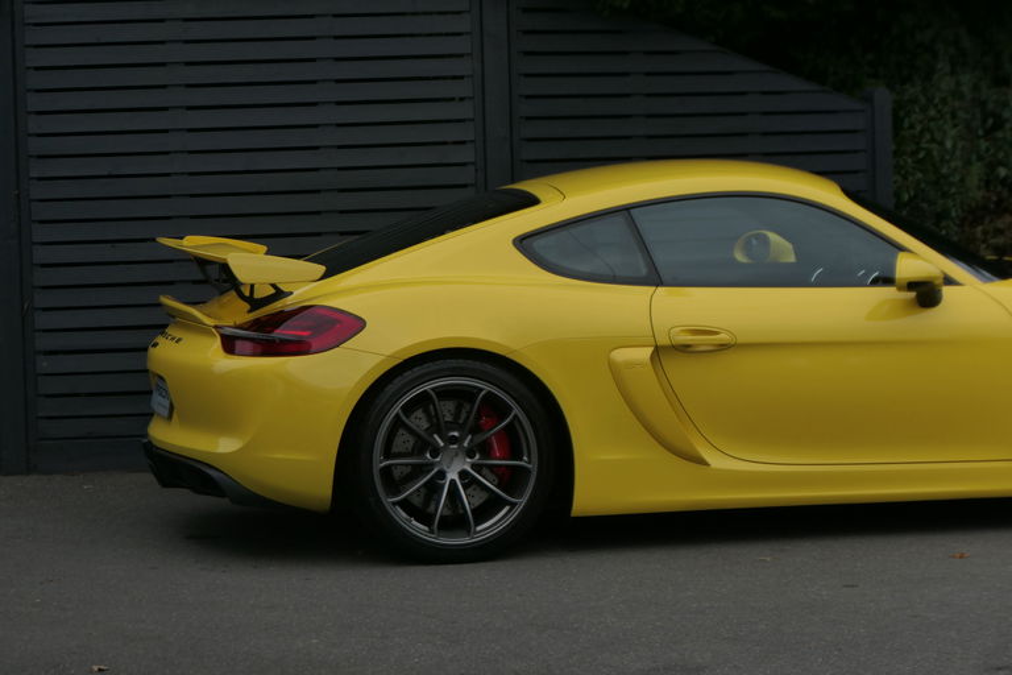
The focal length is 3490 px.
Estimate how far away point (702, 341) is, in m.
11.335
